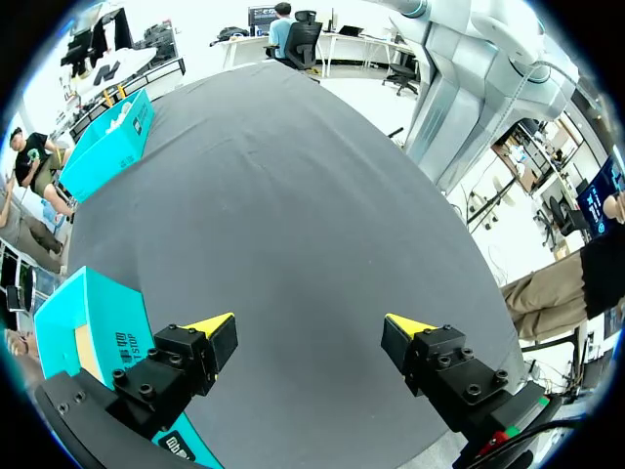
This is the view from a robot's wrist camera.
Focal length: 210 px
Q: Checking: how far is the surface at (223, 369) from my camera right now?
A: 0.234 metres.
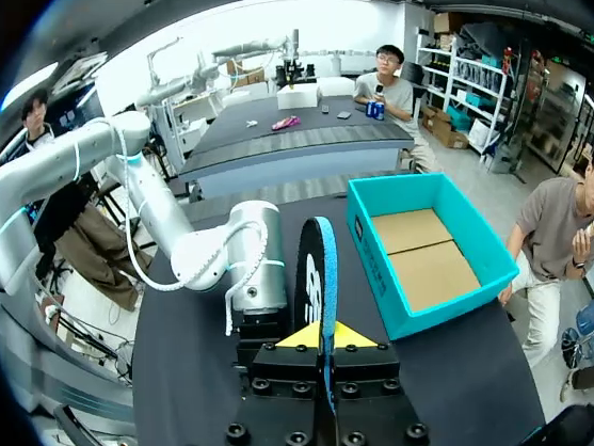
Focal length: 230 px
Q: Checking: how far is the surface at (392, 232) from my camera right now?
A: 0.584 metres.
